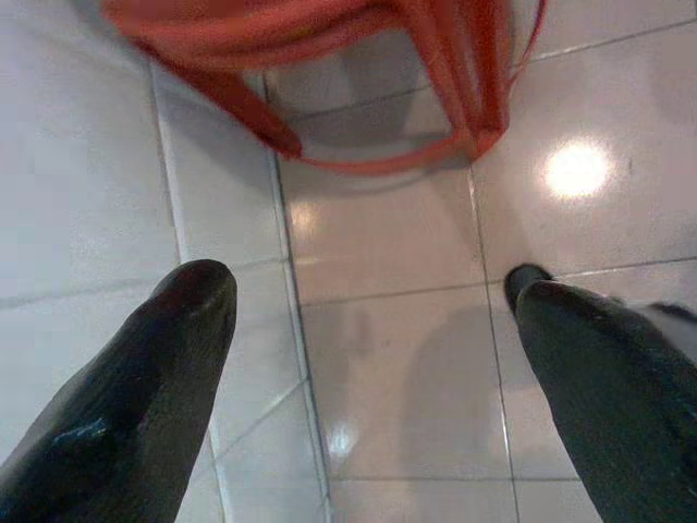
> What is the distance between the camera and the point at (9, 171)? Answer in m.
About 0.310 metres
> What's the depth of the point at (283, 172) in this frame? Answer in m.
About 0.714 metres
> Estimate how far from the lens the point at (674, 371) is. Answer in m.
About 0.061 metres
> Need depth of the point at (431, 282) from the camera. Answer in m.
About 0.660 metres
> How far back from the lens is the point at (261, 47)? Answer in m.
About 0.268 metres
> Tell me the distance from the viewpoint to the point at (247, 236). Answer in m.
About 0.609 metres
